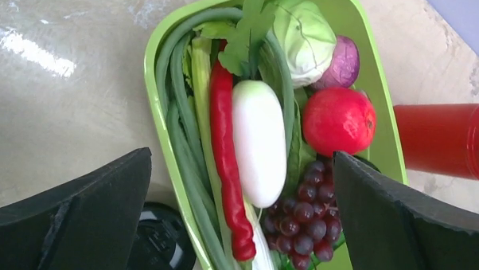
**Along the gripper's forward direction, how far do the fingertips have left to the red cup in mm?**
161 millimetres

**Along the gripper's forward direction, how far do the fingertips have left to the lid near column 161, row 263 in mm?**
9 millimetres

**Do we move right or left to line up with the red cup?**
Right

**How far to the side of the end effector does the lid near column 161, row 263 lie in mm?**
Left by 89 millimetres

